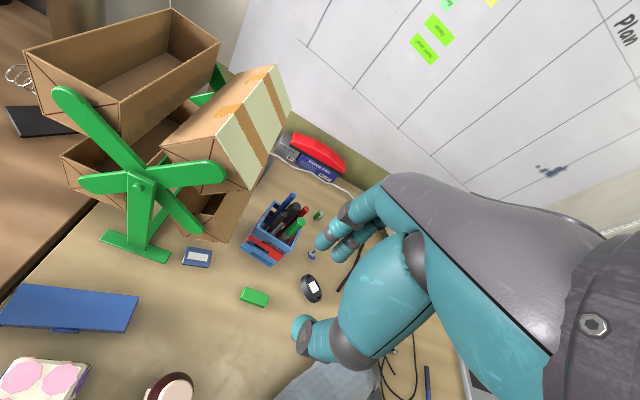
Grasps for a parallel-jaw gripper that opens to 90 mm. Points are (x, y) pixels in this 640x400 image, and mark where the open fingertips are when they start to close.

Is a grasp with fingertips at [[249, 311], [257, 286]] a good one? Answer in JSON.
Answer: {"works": true}

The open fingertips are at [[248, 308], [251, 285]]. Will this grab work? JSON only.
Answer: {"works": true}

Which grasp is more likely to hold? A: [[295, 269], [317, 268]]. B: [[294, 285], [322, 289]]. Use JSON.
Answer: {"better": "B", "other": "misses"}

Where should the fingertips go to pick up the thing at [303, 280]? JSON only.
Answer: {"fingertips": [[297, 298], [320, 281]]}

